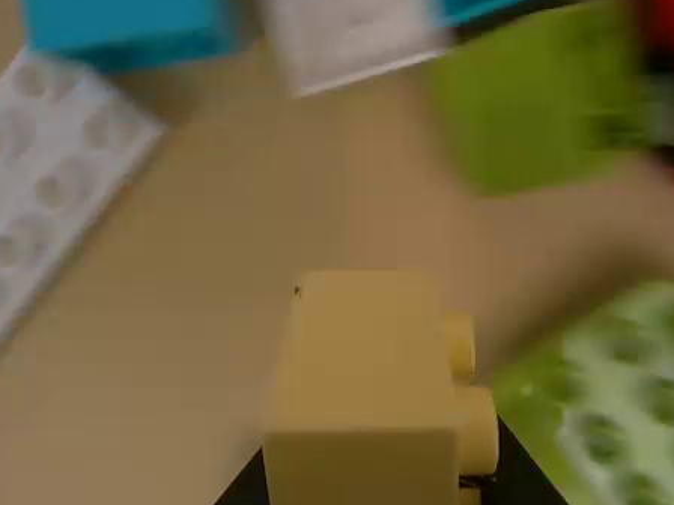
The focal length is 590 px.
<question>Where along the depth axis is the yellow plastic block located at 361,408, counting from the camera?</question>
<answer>6 cm</answer>
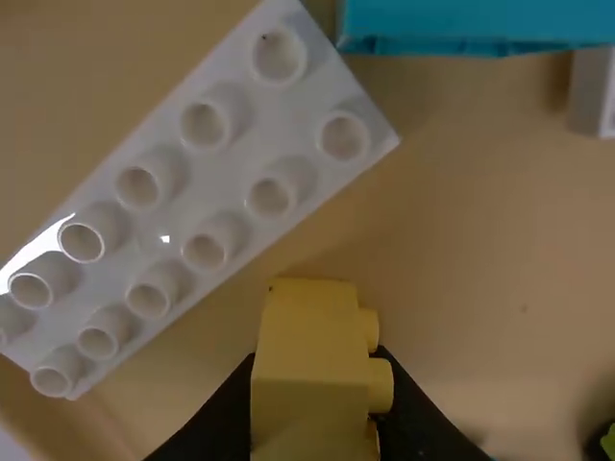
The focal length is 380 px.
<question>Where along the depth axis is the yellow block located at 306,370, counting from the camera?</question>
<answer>6 cm</answer>
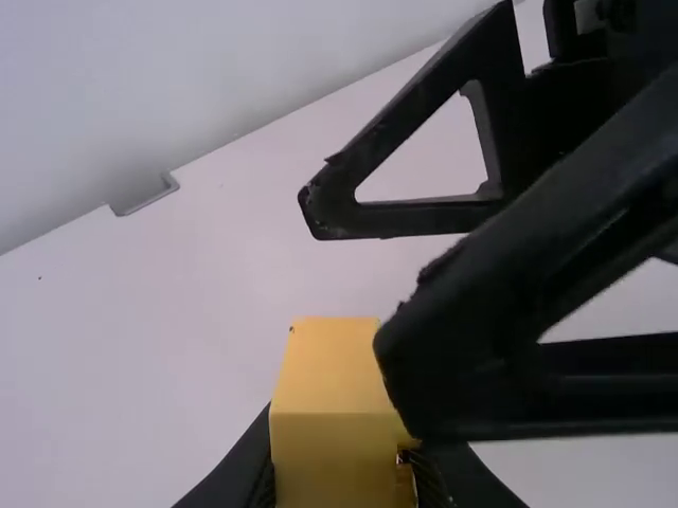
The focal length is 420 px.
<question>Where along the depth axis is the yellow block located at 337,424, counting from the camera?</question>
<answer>6 cm</answer>
